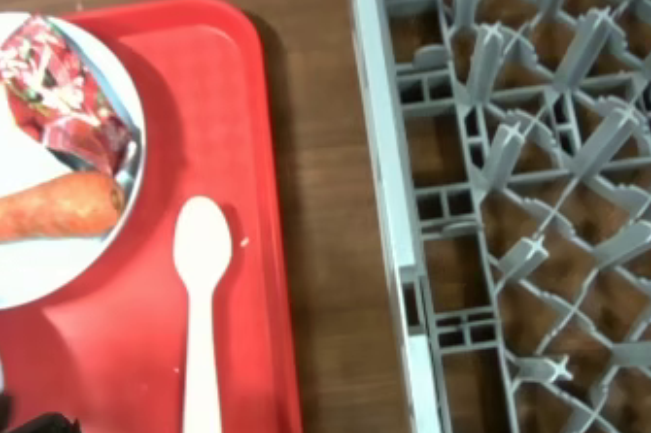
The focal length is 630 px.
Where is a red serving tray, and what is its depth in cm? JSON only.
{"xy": [90, 342], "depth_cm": 36.7}
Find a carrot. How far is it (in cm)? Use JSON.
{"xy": [67, 206], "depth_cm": 34.6}
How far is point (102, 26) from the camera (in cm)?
40.6
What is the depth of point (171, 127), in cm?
39.5
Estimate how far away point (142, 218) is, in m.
0.382
